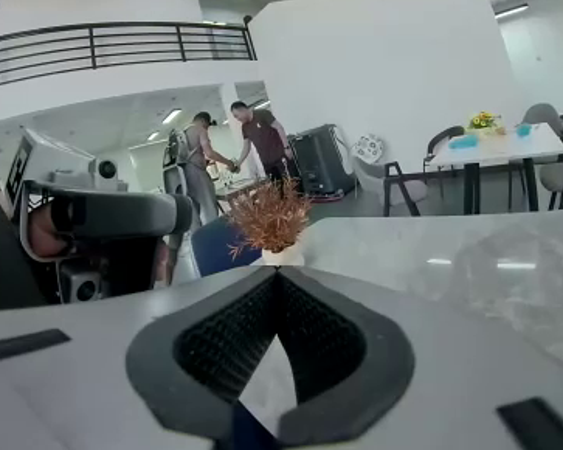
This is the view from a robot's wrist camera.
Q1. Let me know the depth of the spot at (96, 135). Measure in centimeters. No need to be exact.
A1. I'd say 455 centimeters.

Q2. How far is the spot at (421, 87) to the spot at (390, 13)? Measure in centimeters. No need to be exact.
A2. ~110 centimeters

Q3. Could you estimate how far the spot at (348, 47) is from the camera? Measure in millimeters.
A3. Its depth is about 2674 millimeters.

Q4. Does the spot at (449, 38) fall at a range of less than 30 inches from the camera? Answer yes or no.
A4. No.

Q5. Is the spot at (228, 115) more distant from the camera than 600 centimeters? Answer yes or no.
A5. No.

